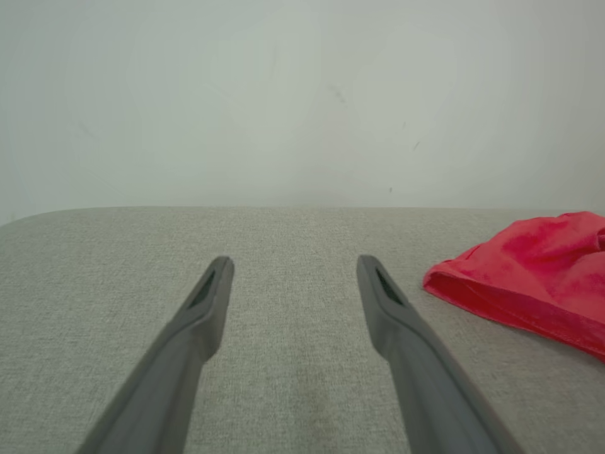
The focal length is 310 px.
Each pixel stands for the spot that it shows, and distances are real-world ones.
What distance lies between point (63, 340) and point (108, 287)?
0.157 feet

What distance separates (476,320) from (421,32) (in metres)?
0.48

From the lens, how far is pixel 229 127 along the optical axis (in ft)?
1.76

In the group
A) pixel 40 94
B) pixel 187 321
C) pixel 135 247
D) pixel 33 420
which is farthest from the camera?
pixel 40 94

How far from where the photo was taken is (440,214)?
346 mm

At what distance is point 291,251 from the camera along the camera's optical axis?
0.851 ft

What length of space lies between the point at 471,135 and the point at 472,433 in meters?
0.64

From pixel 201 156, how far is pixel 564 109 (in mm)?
674

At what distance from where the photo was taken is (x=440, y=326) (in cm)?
19.2

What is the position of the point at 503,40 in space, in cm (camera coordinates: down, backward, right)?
(-30.3, -51.3, 32.7)

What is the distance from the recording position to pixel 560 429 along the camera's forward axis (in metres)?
0.14

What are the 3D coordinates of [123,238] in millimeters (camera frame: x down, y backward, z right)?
(11, -272, -163)

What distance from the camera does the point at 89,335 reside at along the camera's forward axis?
17.6 centimetres

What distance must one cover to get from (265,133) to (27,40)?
39.1 centimetres

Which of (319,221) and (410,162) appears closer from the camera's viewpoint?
(319,221)

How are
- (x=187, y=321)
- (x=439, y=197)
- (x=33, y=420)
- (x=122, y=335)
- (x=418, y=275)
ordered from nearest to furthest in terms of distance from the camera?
(x=187, y=321) < (x=33, y=420) < (x=122, y=335) < (x=418, y=275) < (x=439, y=197)

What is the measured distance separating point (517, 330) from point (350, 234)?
0.473 ft

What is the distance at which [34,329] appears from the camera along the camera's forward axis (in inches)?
7.08

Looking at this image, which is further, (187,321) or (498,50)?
(498,50)

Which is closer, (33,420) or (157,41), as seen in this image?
(33,420)

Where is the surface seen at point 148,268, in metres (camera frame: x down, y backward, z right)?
(0.033, -0.232, -0.120)

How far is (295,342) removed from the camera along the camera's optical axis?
17.7 centimetres

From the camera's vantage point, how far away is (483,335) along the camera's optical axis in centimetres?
18.7
